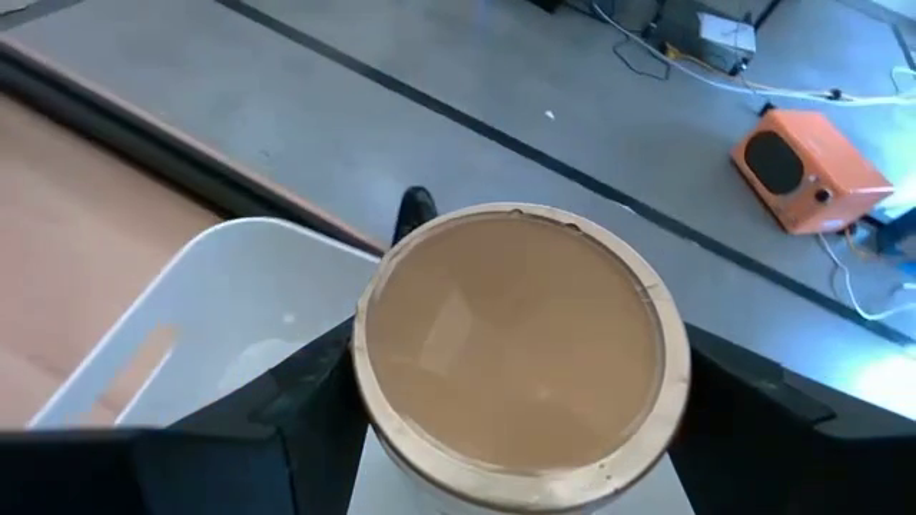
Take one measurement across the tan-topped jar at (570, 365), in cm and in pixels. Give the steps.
Physical size: about 5.8 cm
Endpoints: (352, 330), (689, 384)
Apparent size = sqrt((689 - 352)^2 + (384 - 330)^2) = 341 px
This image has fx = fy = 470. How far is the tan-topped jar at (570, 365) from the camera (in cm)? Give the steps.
Depth = focal length * physical size / apparent size = 470 * 5.8 / 341 = 8.0 cm
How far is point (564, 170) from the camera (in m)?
1.655
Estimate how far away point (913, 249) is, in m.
1.722
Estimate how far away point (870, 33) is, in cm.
307.4
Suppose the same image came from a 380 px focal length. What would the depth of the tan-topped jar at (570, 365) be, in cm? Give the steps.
Depth = focal length * physical size / apparent size = 380 * 5.8 / 341 = 6.5 cm
